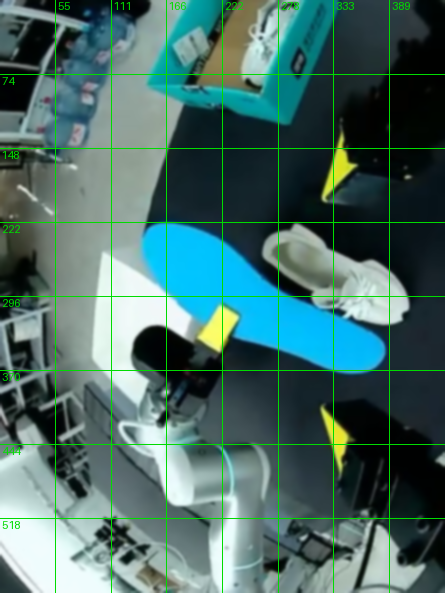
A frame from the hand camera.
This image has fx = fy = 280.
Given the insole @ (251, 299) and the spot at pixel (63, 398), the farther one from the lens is the spot at pixel (63, 398).
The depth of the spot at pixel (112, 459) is 51.9 in.
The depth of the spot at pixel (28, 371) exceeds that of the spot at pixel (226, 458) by 116.8 in.
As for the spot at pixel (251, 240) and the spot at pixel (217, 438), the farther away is the spot at pixel (217, 438).
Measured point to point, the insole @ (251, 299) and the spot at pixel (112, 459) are 62.4 in apart.
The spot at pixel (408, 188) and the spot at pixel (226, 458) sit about 22.2 in from each other.
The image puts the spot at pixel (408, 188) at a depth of 15.5 in.
